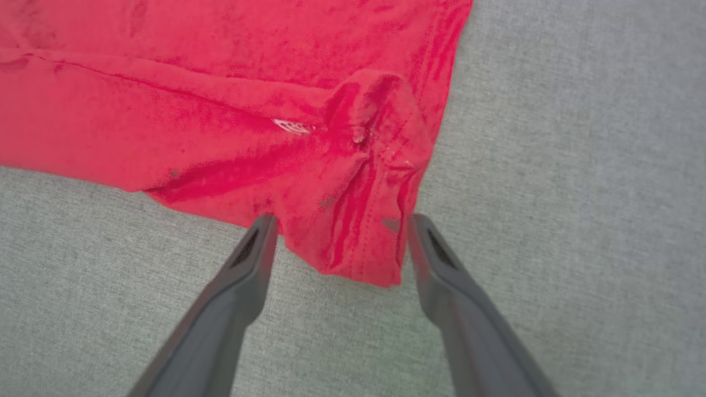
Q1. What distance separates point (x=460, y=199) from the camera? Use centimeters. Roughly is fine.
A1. Around 16 cm.

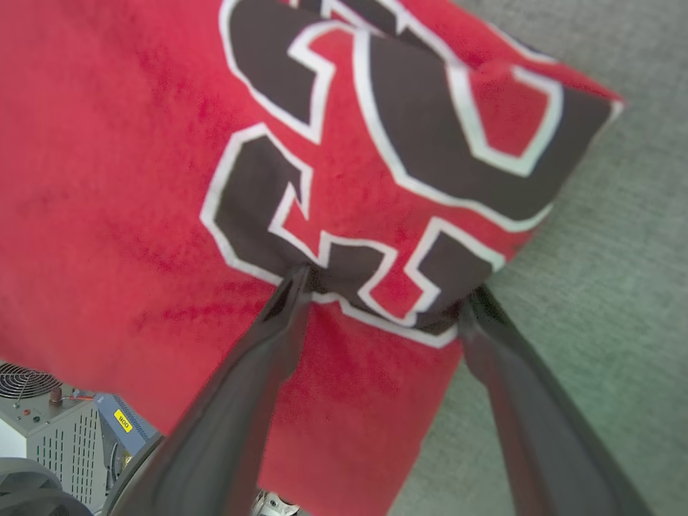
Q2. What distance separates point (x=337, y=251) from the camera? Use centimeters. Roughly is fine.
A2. Around 10 cm.

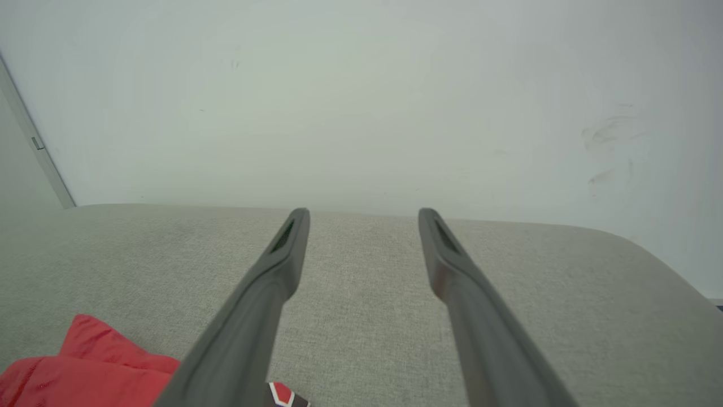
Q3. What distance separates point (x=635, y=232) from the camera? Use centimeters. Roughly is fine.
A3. Around 59 cm.

